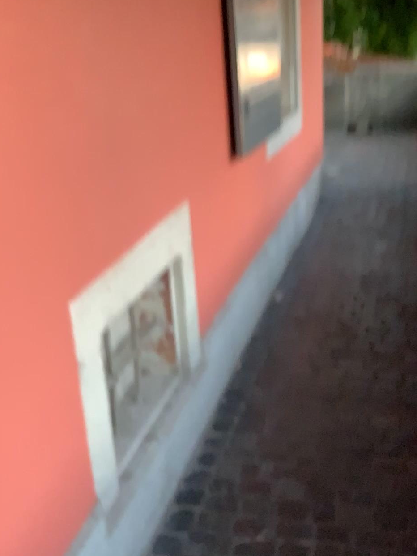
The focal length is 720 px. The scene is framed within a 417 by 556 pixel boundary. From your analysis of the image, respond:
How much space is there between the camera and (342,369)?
9.05 ft

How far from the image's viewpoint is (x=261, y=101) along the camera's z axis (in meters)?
3.14

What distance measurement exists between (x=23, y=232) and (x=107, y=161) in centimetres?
43

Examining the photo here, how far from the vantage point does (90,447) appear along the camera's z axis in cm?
164

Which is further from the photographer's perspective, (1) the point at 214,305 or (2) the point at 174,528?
(1) the point at 214,305

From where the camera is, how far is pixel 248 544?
1.88 metres

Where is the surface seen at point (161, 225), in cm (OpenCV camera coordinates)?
(-13, -15, 207)

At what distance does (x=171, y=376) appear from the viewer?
2.37 meters

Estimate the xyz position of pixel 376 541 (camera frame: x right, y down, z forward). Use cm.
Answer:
(44, 69, 186)

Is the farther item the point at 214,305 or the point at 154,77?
the point at 214,305

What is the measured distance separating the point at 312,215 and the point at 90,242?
3.33 metres

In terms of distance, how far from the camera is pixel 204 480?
2164mm

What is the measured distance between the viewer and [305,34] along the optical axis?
15.4 feet

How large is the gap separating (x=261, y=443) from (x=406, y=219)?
8.64 feet

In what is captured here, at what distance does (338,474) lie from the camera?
84.3 inches

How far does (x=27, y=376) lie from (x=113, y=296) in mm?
425

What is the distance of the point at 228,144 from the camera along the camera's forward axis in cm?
281

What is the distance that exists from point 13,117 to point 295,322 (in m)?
2.11

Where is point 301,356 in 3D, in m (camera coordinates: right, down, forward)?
(0.38, 0.32, 2.90)

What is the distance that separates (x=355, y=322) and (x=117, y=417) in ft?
4.96
